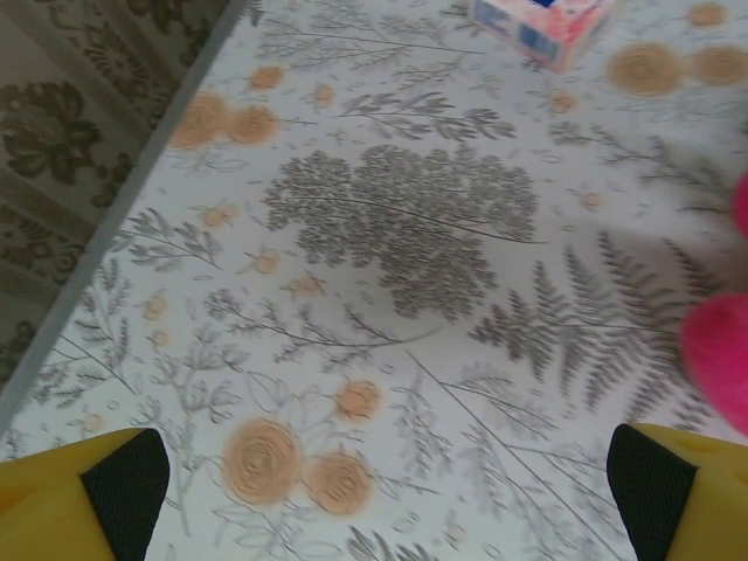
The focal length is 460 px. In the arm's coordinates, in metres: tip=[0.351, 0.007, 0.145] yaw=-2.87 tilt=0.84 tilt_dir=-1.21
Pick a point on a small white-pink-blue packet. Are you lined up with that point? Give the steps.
Small white-pink-blue packet: pixel (545, 18)
Going straight down, the gripper lands at: (415, 457)
Offset right in the picture ≈ 0.086 m
Offset up in the picture ≈ 0.230 m
Picture right, in the arm's axes = (cos(yaw), sin(yaw)) = (cos(-2.87), sin(-2.87)) = (-0.963, -0.268)
Picture up, in the arm's axes = (-sin(yaw), cos(yaw)) = (0.268, -0.963)
Move = offset right × picture right + offset up × picture up = 0.086 × (-0.963, -0.268) + 0.230 × (0.268, -0.963) = (-0.021, -0.245) m
Target = tip + move = (0.351, 0.007) + (-0.021, -0.245) = (0.330, -0.238) m
Distance to move = √((-0.021)² + (-0.245)²) = 0.246 m
Lined up (within 0.02 m)? 0.246 ≥ 0.02, so no
